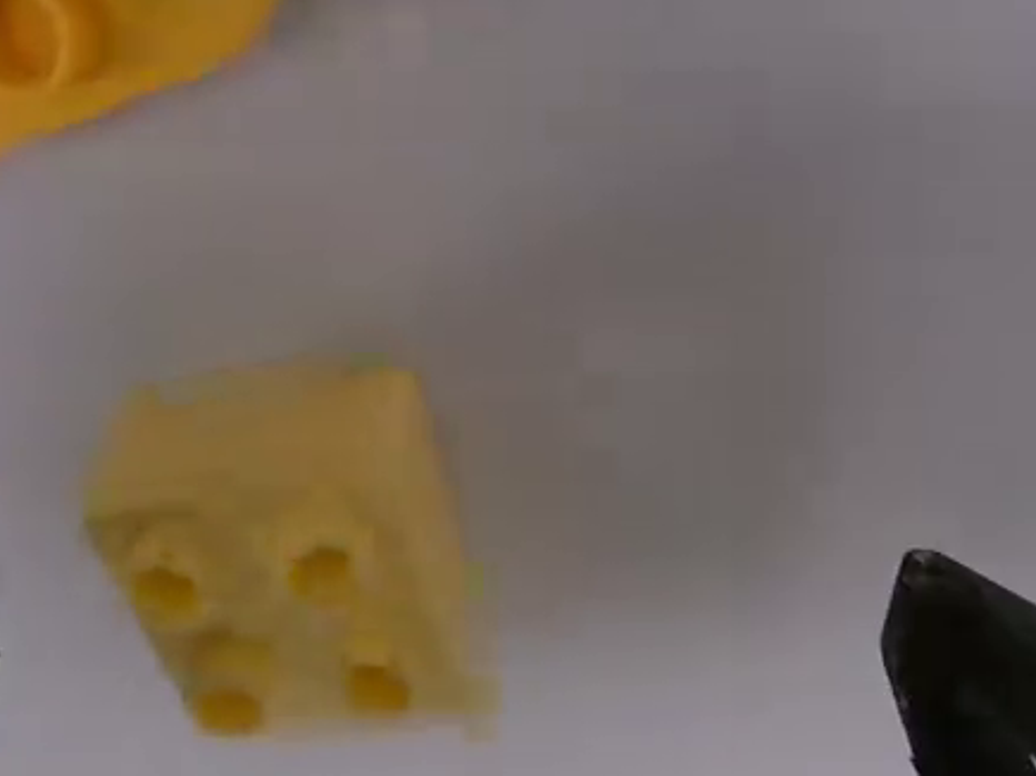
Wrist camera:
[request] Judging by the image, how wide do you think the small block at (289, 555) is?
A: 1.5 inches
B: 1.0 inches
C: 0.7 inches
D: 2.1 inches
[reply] A
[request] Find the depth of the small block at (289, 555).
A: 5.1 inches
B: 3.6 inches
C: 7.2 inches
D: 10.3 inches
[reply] B
